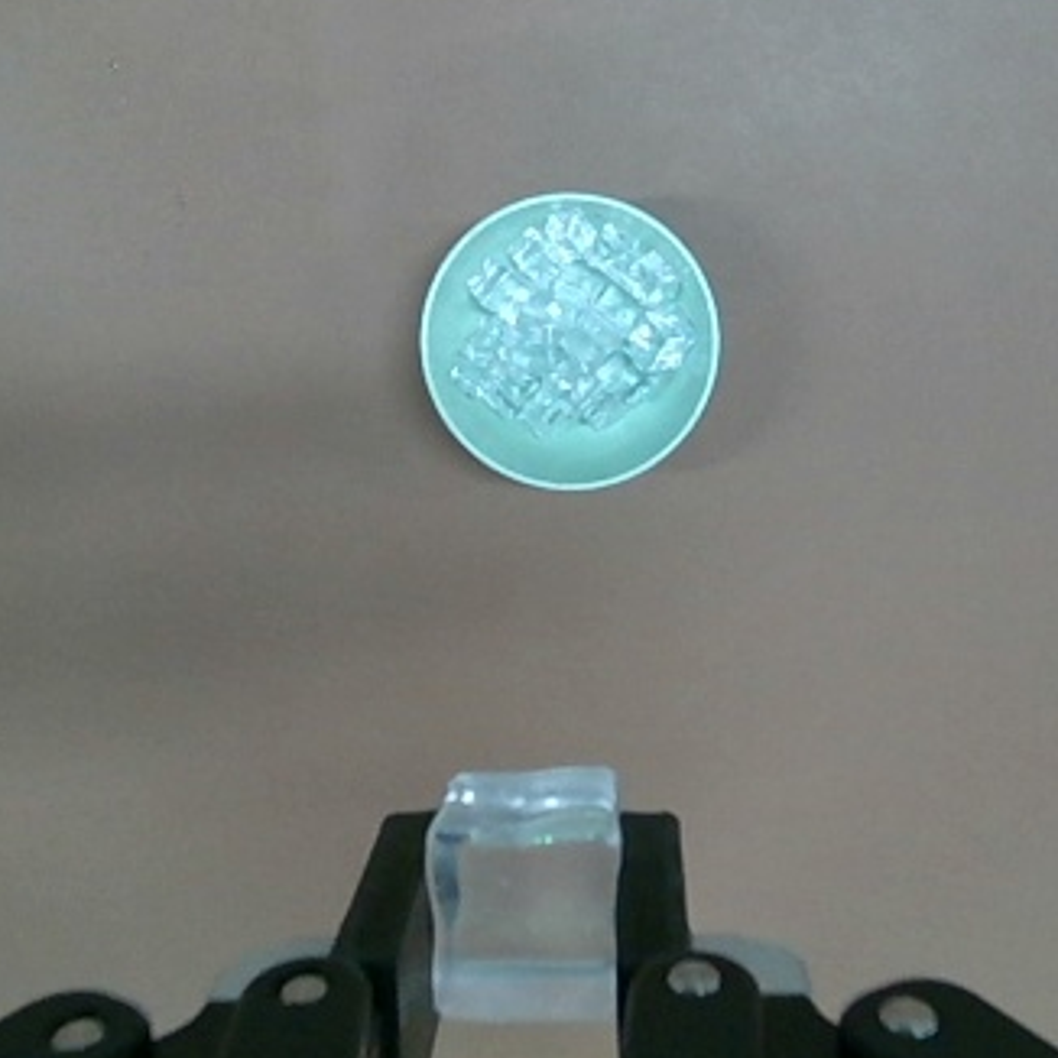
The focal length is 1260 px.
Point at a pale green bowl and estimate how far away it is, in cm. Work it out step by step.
Location: (442, 339)
Opposite edges: (420, 342), (722, 342)
Size in the image = 722 - 420 = 302 px
True size: about 13.7 cm
Depth = focal length * true size / size in the image = 1260 * 13.7 / 302 = 57.2 cm
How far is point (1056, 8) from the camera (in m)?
0.588
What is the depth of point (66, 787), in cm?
66.4
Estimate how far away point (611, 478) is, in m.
0.579
